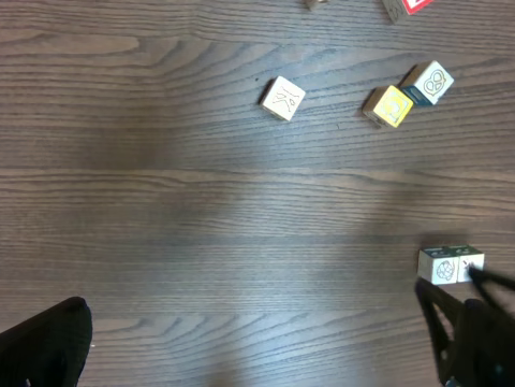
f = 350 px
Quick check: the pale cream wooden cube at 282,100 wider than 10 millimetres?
Yes.
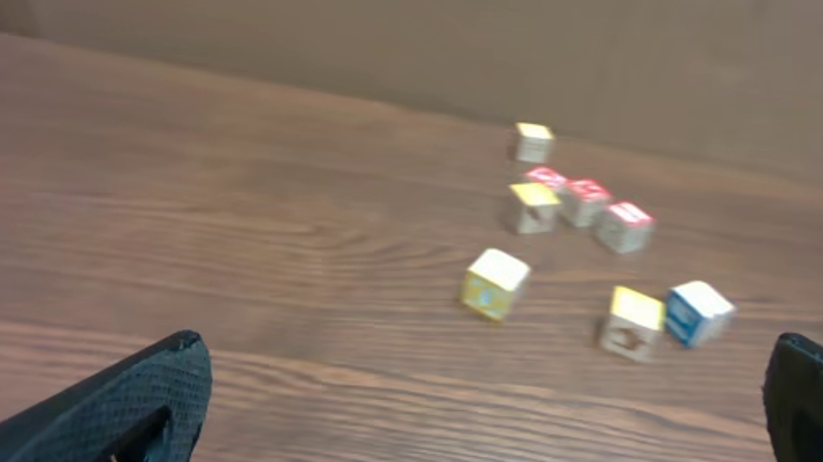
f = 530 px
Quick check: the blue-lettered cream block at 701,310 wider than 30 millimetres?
Yes.
